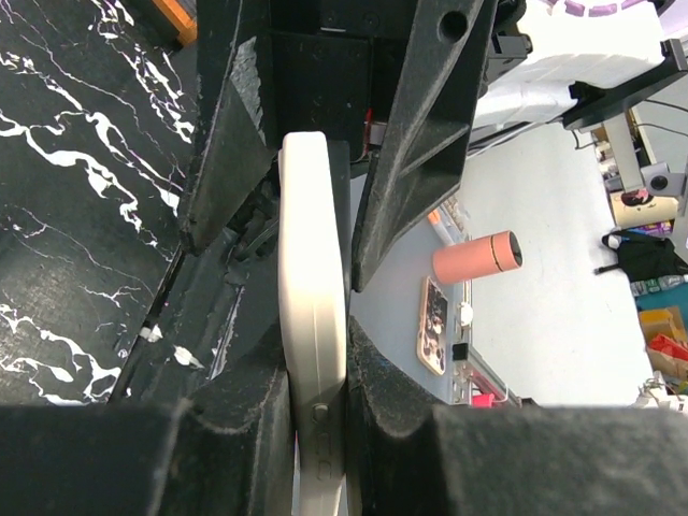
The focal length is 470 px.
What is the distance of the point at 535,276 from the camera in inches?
93.29

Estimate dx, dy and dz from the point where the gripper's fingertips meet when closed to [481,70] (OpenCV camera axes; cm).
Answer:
(5.5, -8.3, 1.2)

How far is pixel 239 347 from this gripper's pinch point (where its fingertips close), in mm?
275

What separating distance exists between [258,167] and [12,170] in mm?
210

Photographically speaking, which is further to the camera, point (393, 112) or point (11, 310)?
point (11, 310)

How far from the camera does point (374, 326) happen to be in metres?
0.60

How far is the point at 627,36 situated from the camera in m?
0.37

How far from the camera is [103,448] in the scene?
3.0 cm

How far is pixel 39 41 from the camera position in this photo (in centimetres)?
32.5

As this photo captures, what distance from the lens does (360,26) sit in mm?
170

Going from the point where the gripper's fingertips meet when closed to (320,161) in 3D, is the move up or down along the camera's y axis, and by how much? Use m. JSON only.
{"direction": "up", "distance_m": 0.042}

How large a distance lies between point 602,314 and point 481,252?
1731 mm

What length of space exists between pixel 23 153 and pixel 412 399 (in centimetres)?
32.6

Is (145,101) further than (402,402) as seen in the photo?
Yes

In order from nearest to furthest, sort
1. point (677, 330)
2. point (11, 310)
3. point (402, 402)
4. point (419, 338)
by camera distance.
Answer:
point (402, 402), point (11, 310), point (419, 338), point (677, 330)

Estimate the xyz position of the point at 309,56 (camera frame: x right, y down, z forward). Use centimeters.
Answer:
(-1.4, -7.8, 18.0)

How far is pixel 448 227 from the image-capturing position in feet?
2.94

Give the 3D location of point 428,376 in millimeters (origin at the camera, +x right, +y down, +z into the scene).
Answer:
(124, 176, 691)

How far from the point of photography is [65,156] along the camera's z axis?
12.59 inches

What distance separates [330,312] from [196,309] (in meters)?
0.32

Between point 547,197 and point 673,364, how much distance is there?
1008 mm

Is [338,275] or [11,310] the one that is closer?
[338,275]

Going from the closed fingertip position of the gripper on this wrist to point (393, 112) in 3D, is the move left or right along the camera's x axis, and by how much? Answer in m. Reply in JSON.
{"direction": "right", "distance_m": 0.023}

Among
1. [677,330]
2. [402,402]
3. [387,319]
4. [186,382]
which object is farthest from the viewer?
[677,330]

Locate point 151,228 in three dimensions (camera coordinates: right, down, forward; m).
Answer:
(-0.153, -0.023, 0.363)

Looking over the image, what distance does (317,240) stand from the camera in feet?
0.30

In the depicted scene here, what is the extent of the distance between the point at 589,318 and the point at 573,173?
879 mm
